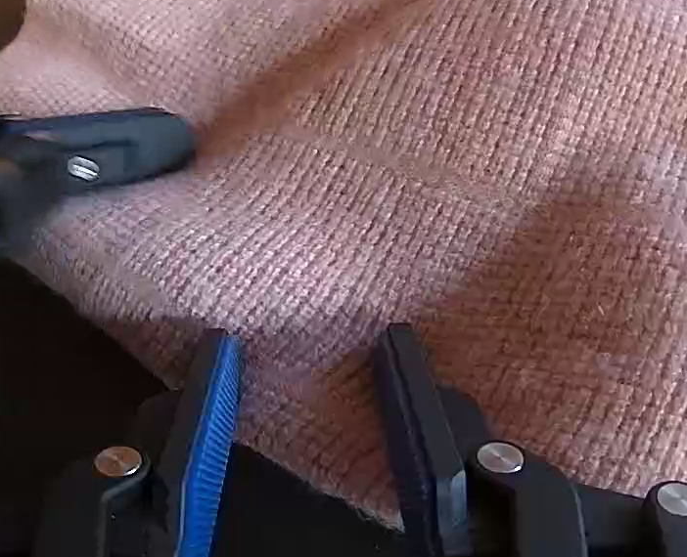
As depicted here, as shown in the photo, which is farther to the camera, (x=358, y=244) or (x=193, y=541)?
(x=358, y=244)

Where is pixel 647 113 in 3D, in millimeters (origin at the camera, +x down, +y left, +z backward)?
(-35, -69, -121)

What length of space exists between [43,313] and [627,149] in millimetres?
173

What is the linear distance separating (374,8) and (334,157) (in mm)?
56

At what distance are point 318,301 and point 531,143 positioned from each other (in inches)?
2.28

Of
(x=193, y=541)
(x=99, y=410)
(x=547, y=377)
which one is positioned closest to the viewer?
(x=193, y=541)

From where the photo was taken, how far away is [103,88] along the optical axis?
16.7 cm

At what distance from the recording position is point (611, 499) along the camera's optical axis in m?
0.08

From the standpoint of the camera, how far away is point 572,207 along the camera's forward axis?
12.0cm

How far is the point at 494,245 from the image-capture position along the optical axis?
0.12 meters

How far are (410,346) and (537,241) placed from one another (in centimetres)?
3.5

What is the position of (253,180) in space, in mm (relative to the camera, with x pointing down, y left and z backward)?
(-23, 21, -141)

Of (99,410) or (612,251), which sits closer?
(612,251)

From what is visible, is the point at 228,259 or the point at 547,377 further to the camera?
the point at 228,259

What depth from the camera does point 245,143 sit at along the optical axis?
0.15 m

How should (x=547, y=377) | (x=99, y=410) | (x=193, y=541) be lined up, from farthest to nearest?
(x=99, y=410), (x=547, y=377), (x=193, y=541)

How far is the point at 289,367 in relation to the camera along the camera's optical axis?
4.81 inches

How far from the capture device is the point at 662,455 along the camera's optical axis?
0.296 ft

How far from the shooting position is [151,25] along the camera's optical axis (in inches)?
7.02

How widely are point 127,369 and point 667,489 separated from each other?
0.462 feet

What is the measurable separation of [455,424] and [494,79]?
82 mm

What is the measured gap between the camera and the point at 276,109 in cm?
14.9

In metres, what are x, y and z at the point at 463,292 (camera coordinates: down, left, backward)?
(0.003, -0.024, -0.121)
